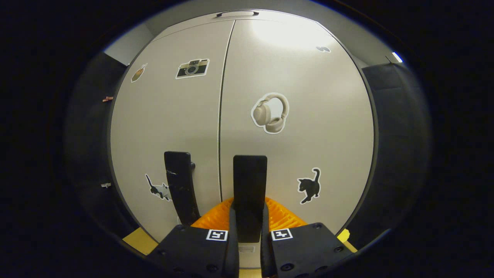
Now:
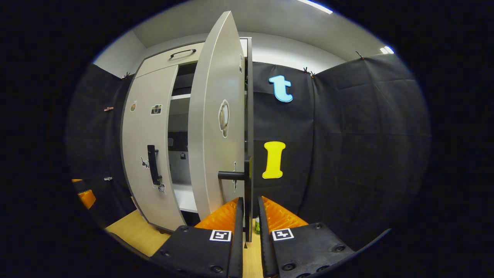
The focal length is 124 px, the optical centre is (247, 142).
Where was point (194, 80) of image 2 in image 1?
moved
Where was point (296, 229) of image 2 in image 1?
on the gripper
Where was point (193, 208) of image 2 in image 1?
hidden
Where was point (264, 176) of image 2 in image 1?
hidden
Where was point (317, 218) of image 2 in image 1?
hidden
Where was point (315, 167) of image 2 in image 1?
hidden
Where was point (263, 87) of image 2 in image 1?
hidden
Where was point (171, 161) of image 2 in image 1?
hidden
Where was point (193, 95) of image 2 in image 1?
moved
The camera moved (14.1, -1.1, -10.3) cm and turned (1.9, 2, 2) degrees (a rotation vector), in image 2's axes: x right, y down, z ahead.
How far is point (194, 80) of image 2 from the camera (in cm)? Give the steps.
Match in image 1: it moved, so can't triangulate
Estimated depth ≈ 8.7 cm
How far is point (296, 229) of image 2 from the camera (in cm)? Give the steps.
Match in image 1: it moves with the camera, so can't triangulate
Estimated depth ≈ 5.7 cm
